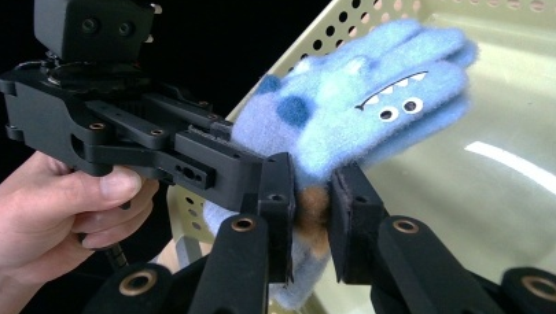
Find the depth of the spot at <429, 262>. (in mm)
51
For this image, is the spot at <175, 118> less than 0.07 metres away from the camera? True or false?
false
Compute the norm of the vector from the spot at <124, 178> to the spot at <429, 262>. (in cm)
12.8
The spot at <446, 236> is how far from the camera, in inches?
7.2
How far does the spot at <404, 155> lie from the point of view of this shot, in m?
0.228
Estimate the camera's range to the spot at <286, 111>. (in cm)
12.6
